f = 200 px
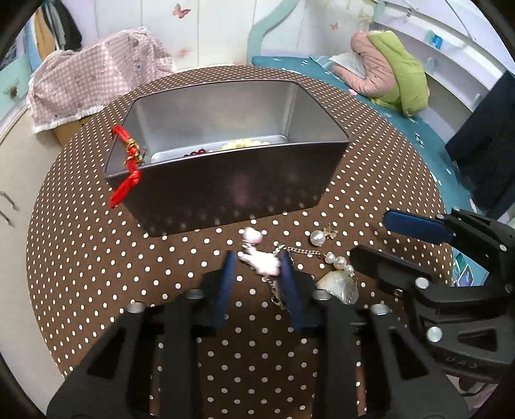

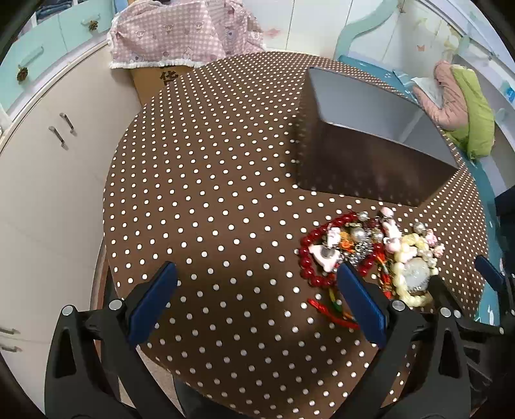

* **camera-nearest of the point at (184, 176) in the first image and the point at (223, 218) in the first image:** The point at (184, 176) in the first image
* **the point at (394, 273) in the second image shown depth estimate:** 120 mm
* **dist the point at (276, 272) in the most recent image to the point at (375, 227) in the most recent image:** 87 mm
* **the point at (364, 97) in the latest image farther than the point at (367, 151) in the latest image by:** 45 mm
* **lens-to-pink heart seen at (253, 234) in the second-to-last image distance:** 132 mm
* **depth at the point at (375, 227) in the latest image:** 138 mm
